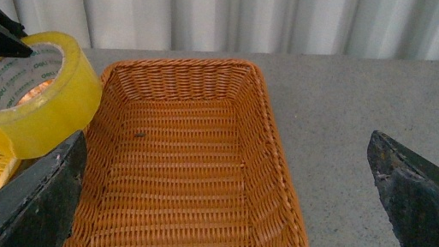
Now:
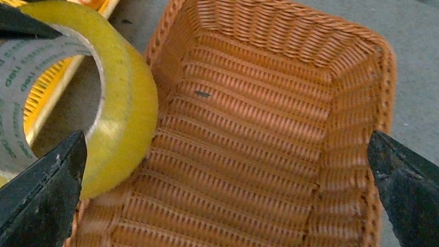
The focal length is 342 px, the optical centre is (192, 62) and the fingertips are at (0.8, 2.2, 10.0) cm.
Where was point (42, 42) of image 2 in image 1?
[20, 65]
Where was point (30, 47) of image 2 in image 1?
[12, 71]
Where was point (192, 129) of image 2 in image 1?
[137, 157]
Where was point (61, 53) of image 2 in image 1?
[31, 81]
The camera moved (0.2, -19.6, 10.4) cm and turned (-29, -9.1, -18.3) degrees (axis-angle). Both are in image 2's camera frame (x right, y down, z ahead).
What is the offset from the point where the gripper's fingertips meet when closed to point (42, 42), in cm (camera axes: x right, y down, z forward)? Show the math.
Match in image 1: (20, 65)
Lens distortion: small
Without the rotation = (20, 65) rotated by (29, 9.1, 18.3) degrees = (98, -170)
Disparity in y = -170 - 42 = -212 px
Pixels from centre = -170 - 62 = -232 px
Depth = (focal length * move down - pixels from centre * move ahead) / disparity = (342 * (-19.6) - (-232) * 10.4) / (-212) = (-6703.2 - (-2412.8)) / (-212) = -4290.4 / (-212) = 20.2 cm
Right of the camera = (x - centre x) * depth / focal length = (42 - 192) * 20.2 / 342 = -8.9 cm
Down from the camera = (y - centre y) * depth / focal length = (42 - 62) * 20.2 / 342 = -1.2 cm
Offset = (right, down, depth) - fingertips = (-8.9, -1.2, 20.2) - (0.8, 2.2, 10.0) = (-9.7, -3.4, 10.2) cm
Between the fingers? no
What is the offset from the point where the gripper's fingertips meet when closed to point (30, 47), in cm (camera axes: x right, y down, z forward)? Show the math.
Match in image 1: (12, 71)
Lens distortion: small
Without the rotation = (12, 71) rotated by (29, 9.1, 18.3) degrees = (90, -165)
Disparity in y = -165 - 47 = -212 px
Pixels from centre = -165 - 62 = -227 px
Depth = (focal length * move down - pixels from centre * move ahead) / disparity = (342 * (-19.6) - (-227) * 10.4) / (-212) = (-6703.2 - (-2360.8)) / (-212) = -4342.4 / (-212) = 20.5 cm
Right of the camera = (x - centre x) * depth / focal length = (30 - 192) * 20.5 / 342 = -9.7 cm
Down from the camera = (y - centre y) * depth / focal length = (47 - 62) * 20.5 / 342 = -0.9 cm
Offset = (right, down, depth) - fingertips = (-9.7, -0.9, 20.5) - (0.8, 2.2, 10.0) = (-10.5, -3.1, 10.5) cm
Between the fingers? no
